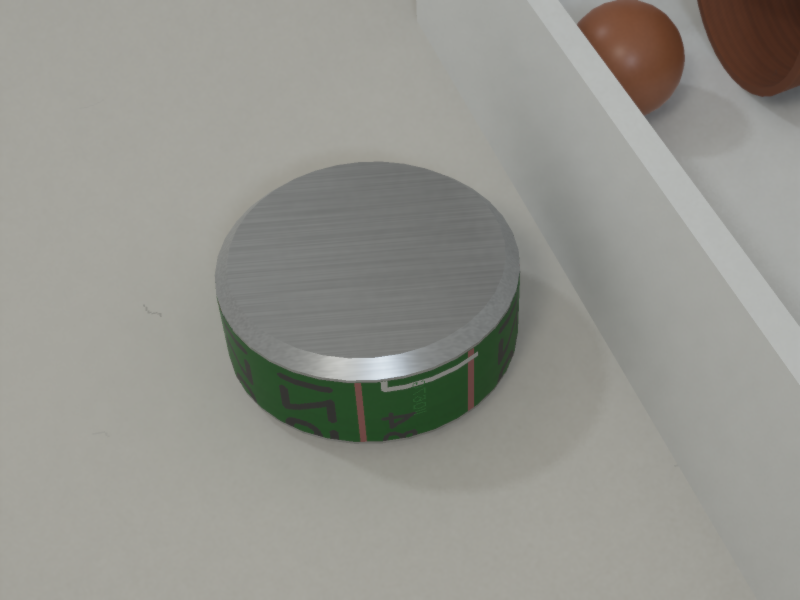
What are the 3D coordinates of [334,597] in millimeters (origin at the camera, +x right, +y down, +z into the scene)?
(-16, 74, 316)

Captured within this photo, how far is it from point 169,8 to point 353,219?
0.18 meters

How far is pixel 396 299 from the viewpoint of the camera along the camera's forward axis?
13.28 inches

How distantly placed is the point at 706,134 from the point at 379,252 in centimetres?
14.1

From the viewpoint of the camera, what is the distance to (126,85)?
0.47 meters

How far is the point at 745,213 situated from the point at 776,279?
2.9cm

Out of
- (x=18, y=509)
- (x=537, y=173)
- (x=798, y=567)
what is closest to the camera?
(x=798, y=567)

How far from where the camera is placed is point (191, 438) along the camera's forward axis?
35.2 centimetres

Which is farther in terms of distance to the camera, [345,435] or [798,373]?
[345,435]

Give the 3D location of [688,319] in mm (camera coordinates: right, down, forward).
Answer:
(70, 5, 308)

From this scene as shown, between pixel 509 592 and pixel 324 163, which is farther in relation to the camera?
pixel 324 163

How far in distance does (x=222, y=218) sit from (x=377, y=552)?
0.14 meters

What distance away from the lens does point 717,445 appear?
1.018 ft

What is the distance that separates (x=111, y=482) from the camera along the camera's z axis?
0.34m

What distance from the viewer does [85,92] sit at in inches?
18.24

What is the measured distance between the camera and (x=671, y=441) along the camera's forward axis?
0.34m

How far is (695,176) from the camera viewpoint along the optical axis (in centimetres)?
41.4
